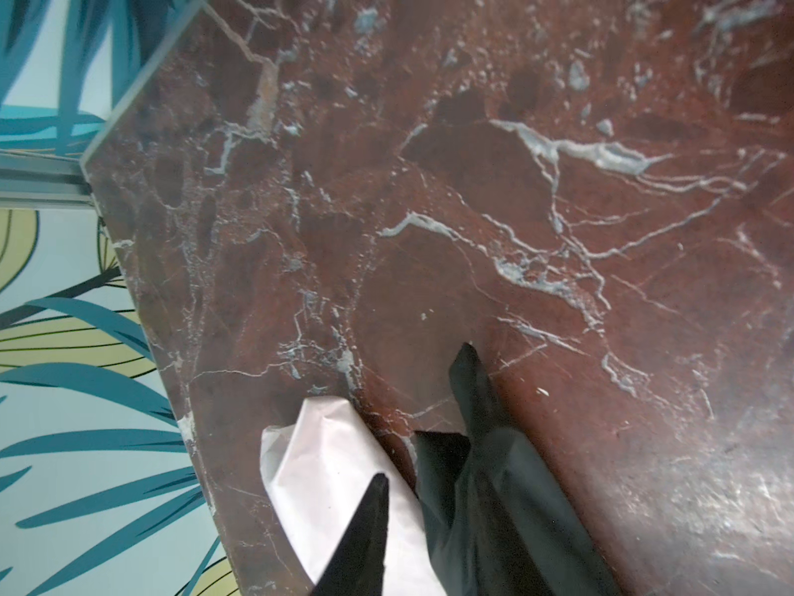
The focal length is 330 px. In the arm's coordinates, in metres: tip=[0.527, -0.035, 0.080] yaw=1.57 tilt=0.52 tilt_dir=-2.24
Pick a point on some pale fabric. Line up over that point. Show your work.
Pale fabric: at (321, 458)
Where the gripper would land: (484, 397)
Gap right in the image ~ -0.075 m
Gap up in the image ~ -0.034 m
Image right, in the arm's axes = (cos(yaw), sin(yaw)) = (cos(1.57), sin(1.57)) = (0.001, 1.000)
Image up, in the arm's axes = (-sin(yaw), cos(yaw)) = (-1.000, 0.001)
Move = gap right * image right + gap up * image up = -0.075 * (0.001, 1.000) + (-0.034) * (-1.000, 0.001) = (0.034, -0.075) m
New position = tip + move = (0.527, -0.035) + (0.034, -0.075) = (0.561, -0.110) m
Distance to move = sqrt(0.034**2 + (-0.075)**2) = 0.082 m
Already lined up (within 0.02 m)? 0.082 >= 0.02, so no
